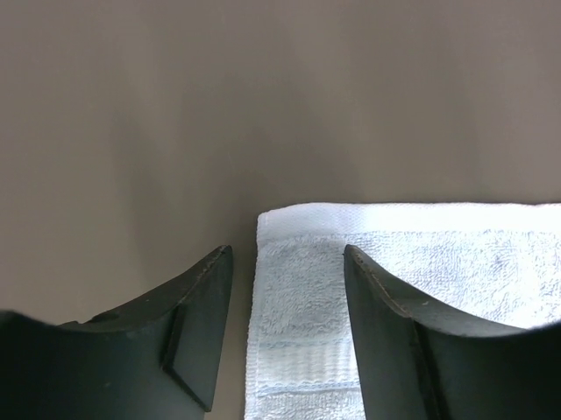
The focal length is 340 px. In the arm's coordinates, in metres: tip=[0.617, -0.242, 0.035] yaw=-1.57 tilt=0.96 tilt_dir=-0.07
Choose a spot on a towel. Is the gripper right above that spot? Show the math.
Towel: at (486, 258)
Spot straight below the gripper: (286, 254)
Offset right in the image ~ 0.093 m
Offset up in the image ~ -0.003 m
Image right, in the arm's axes = (cos(yaw), sin(yaw)) = (cos(-1.57), sin(-1.57)) = (0.001, -1.000)
Image up, in the arm's axes = (-sin(yaw), cos(yaw)) = (1.000, 0.001)
Move = offset right * image right + offset up * image up = 0.093 * (0.001, -1.000) + (-0.003) * (1.000, 0.001) = (-0.003, -0.093) m
New position = tip + move = (0.617, -0.242) + (-0.003, -0.093) = (0.614, -0.335) m
Distance to move = sqrt((-0.003)**2 + (-0.093)**2) = 0.093 m
Lined up (within 0.02 m)? 0.093 >= 0.02, so no
